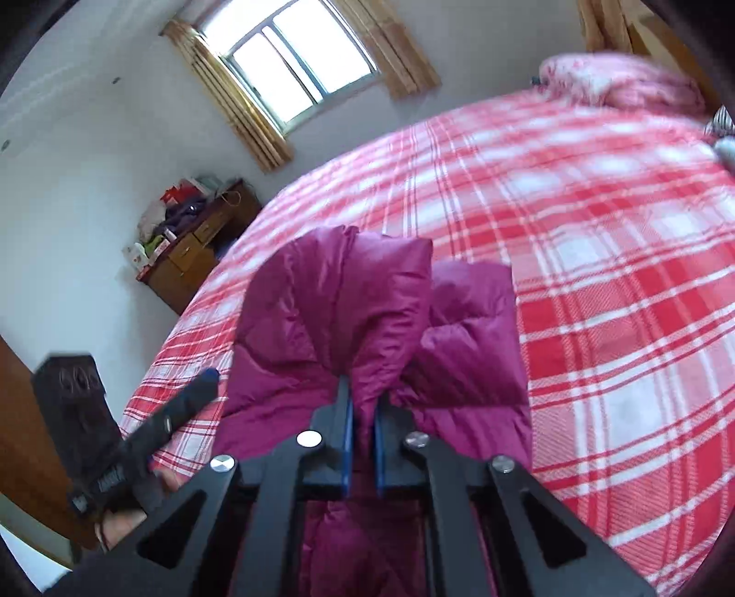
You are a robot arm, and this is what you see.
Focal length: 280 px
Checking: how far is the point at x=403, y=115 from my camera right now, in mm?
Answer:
That's 1628 mm.
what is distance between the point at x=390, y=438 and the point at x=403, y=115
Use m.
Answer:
They're about 2.136 m apart.
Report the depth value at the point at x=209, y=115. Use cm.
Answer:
Depth: 178.5 cm.
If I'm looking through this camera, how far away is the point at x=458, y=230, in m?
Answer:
0.337 m from the camera.
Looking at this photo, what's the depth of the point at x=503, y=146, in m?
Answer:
0.450 m, roughly.
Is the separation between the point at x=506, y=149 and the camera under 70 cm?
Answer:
yes
